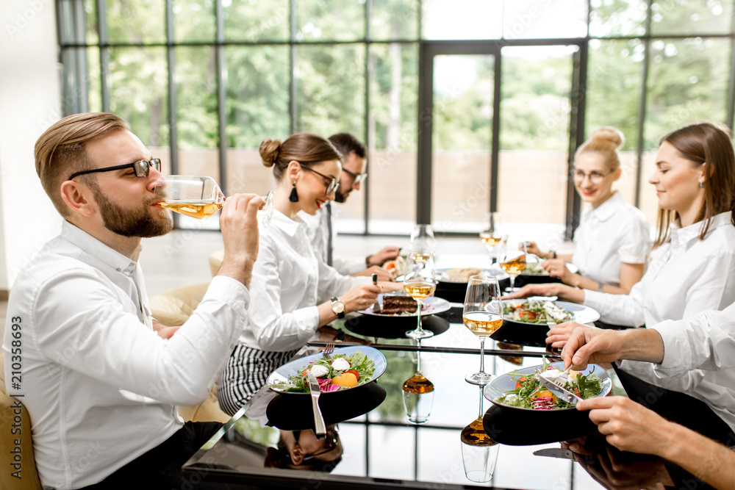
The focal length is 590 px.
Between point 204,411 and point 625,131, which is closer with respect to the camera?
point 204,411

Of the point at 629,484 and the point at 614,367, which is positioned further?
the point at 614,367

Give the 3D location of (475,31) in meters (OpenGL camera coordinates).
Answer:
(1.43, 2.82, -7.76)

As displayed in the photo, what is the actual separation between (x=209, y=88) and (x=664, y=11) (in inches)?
241

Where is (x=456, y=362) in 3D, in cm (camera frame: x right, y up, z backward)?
(24, -32, -158)

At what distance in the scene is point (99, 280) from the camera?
1.27 meters

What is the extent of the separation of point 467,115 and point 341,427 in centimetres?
729

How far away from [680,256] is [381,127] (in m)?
6.53

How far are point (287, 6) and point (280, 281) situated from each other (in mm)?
6836

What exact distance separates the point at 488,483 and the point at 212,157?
8.34m

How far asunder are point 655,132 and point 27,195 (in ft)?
24.5

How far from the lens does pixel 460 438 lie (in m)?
1.14

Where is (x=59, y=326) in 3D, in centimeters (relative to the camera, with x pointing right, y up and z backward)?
(-61, -16, -117)

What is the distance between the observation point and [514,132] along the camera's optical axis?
26.5 feet

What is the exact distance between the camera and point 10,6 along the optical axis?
562 centimetres

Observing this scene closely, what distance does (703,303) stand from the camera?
6.16 ft

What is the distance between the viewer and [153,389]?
3.82 ft

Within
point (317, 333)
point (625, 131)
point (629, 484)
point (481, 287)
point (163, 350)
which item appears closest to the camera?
point (629, 484)

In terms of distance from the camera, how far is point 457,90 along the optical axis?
795cm

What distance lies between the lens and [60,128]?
52.4 inches

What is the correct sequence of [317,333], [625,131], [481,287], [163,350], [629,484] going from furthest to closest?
1. [625,131]
2. [317,333]
3. [481,287]
4. [163,350]
5. [629,484]

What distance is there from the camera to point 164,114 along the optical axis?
8625 mm

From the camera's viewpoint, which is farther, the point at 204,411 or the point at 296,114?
the point at 296,114
